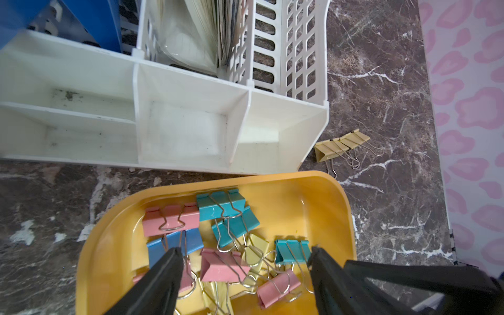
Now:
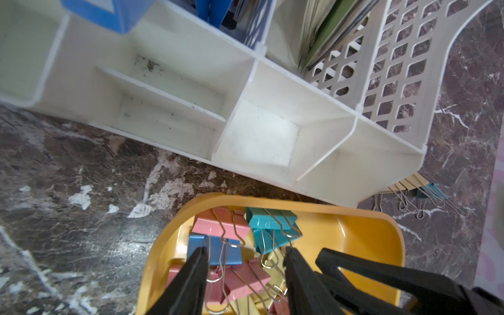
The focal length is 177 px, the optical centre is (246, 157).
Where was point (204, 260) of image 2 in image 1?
on the gripper
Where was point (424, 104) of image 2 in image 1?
[319, 68]
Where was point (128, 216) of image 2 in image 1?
[78, 239]
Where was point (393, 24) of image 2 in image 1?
[292, 11]
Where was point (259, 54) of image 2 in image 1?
[137, 58]
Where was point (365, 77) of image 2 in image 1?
[250, 56]
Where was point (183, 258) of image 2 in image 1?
[146, 266]
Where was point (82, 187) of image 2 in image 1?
[22, 224]
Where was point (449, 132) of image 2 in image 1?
[380, 91]
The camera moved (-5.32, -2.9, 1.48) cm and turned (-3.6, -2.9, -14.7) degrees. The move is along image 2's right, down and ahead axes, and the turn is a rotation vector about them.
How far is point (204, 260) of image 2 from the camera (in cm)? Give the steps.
Same point in image 1: it moves with the camera, so can't triangulate
Estimated depth ≈ 8.3 cm
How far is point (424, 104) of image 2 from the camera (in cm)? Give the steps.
Same point in image 1: (319, 68)
Lens distortion: small, but non-square pixels can throw off triangulation
Estimated depth ≈ 15.6 cm
